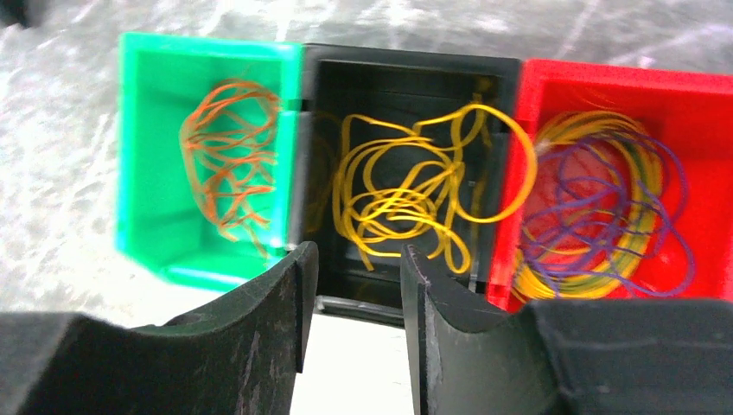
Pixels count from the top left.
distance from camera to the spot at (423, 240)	283 millimeters
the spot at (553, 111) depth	246 millimeters
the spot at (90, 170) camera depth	342 millimeters
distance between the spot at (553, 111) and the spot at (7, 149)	484 millimeters
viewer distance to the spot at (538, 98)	193 millimeters
